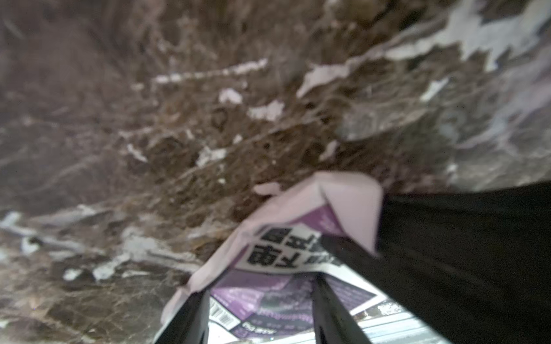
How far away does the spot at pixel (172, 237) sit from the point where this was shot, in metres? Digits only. 0.070
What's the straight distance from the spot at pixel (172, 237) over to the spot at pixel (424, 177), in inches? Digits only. 3.3
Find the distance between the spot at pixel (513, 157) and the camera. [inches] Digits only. 3.0
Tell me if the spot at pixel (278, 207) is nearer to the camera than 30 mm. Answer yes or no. No.
